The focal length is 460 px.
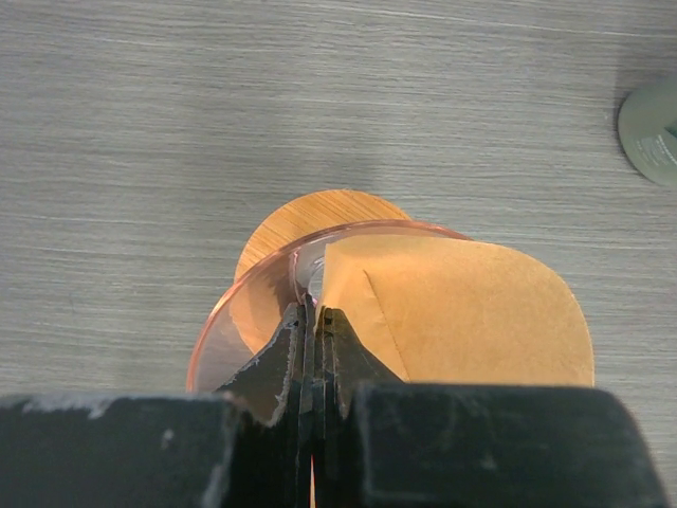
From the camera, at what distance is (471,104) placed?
36.0 cm

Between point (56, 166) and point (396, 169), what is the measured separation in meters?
0.261

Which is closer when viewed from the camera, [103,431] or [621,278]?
[103,431]

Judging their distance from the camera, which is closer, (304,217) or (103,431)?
(103,431)

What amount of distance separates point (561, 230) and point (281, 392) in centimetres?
35.5

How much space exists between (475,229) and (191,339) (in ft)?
0.794

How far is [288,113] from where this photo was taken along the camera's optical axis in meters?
0.350

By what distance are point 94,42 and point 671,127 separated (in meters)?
0.418

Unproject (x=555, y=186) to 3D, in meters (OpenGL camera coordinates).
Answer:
(0.174, 0.054, -0.371)

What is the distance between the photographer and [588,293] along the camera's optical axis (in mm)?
380

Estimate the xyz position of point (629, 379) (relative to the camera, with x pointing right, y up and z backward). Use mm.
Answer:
(245, -106, -388)

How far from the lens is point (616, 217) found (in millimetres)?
376

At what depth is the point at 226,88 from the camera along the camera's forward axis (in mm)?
345

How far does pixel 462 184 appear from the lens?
1.197 feet

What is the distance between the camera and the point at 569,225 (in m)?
0.374

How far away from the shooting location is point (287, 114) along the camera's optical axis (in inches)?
13.80

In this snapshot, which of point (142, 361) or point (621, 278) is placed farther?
point (621, 278)

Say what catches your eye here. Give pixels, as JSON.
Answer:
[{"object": "clear pinkish dripper", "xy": [227, 329]}]
